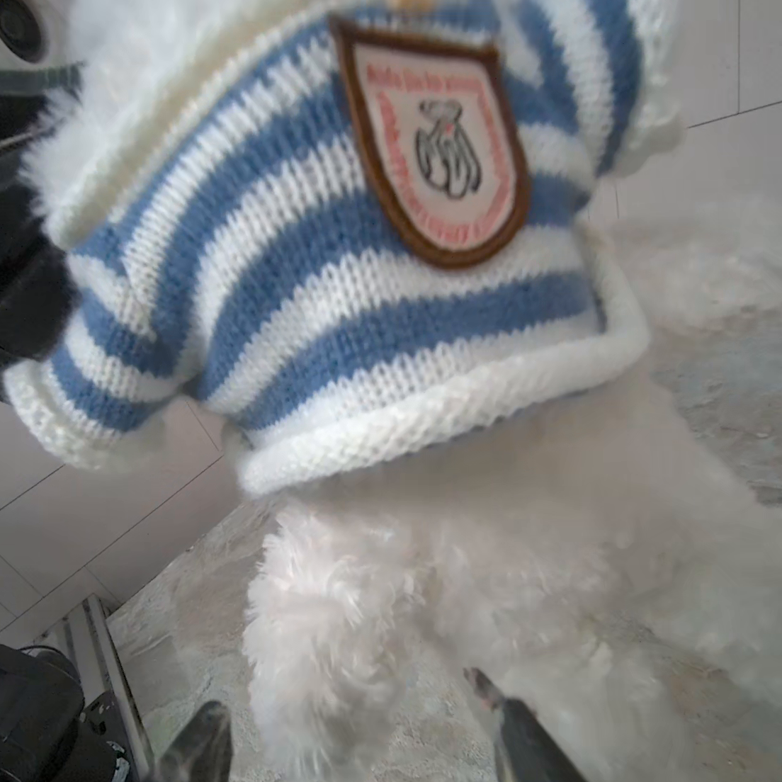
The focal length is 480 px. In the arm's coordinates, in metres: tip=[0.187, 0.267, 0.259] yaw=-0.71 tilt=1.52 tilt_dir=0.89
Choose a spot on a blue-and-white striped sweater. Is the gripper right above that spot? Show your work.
Blue-and-white striped sweater: pixel (261, 300)
Going straight down, the gripper lands: below the image
Gap right in the image ~ 0.014 m
Gap up in the image ~ 0.034 m
Image right, in the arm's axes = (cos(yaw), sin(yaw)) = (cos(-0.71), sin(-0.71)) = (0.758, -0.652)
Image up, in the arm's axes = (-sin(yaw), cos(yaw)) = (0.652, 0.758)
Move = gap right * image right + gap up * image up = 0.014 * (0.758, -0.652) + 0.034 * (0.652, 0.758) = (0.033, 0.017) m
Goal = tip + move = (0.187, 0.267) + (0.033, 0.017) = (0.220, 0.284) m
Length of the move = sqrt(0.033**2 + 0.017**2) = 0.037 m
Lined up (within 0.02 m)? 0.037 >= 0.02, so no
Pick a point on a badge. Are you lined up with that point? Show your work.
Badge: pixel (436, 134)
Going straight down, the gripper lands: below the image
Gap right in the image ~ 0.053 m
Gap up in the image ~ 0.046 m
Image right, in the arm's axes = (cos(yaw), sin(yaw)) = (cos(-0.71), sin(-0.71)) = (0.758, -0.652)
Image up, in the arm's axes = (-sin(yaw), cos(yaw)) = (0.652, 0.758)
Move = gap right * image right + gap up * image up = 0.053 * (0.758, -0.652) + 0.046 * (0.652, 0.758) = (0.070, 0.000) m
Goal = tip + move = (0.187, 0.267) + (0.070, 0.000) = (0.257, 0.267) m
Length of the move = sqrt(0.070**2 + 0.000**2) = 0.070 m
Lined up (within 0.02 m)? 0.070 >= 0.02, so no
